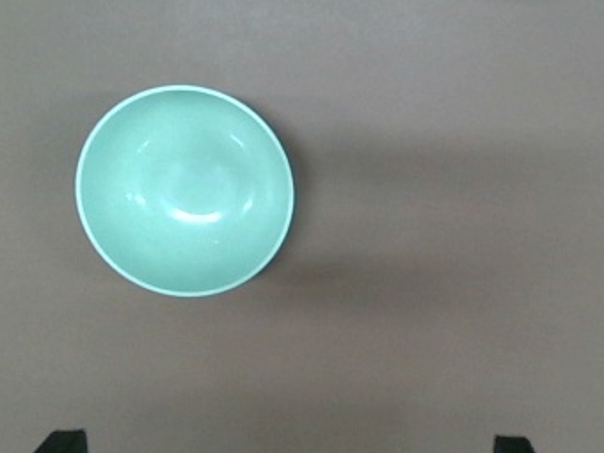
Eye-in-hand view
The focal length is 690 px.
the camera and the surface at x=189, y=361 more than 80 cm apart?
Nope.
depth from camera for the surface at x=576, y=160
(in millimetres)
About 468 mm.
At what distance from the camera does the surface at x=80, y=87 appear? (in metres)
About 0.471 m.
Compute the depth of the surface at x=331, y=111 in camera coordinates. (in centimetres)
About 46.8 cm.
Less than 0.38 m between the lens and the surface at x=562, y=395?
Nope.
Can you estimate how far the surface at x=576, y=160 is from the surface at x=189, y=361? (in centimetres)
About 31.6 cm.
